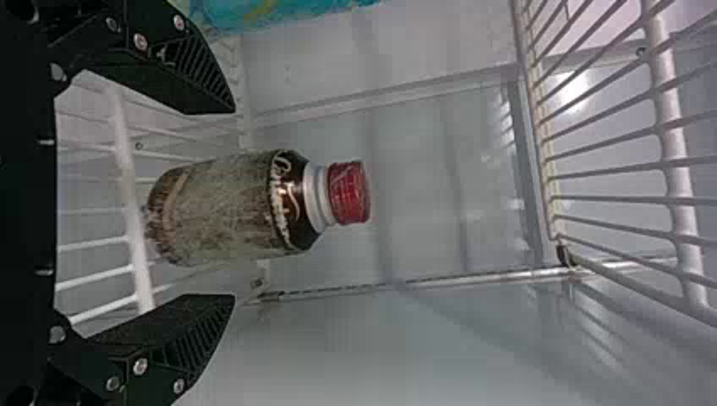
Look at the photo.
Question: If a claw at its widest opening fit the red cap seen at [349, 197] with no room to spare, could it pick up the bottle seen at [249, 205]?
Answer: No.

Question: Which half of the frame is the worse place to drop a tool that must not touch the bottle seen at [249, 205], left or right?
Answer: Left.

Question: Suppose the robot wants the bottle seen at [249, 205] to leave its view as fast as possible. Should it rotate the camera left or right?
Answer: Right.

Question: Would a sleeve tailored to the red cap seen at [349, 197] be too loose on the bottle seen at [249, 205]?
Answer: No.

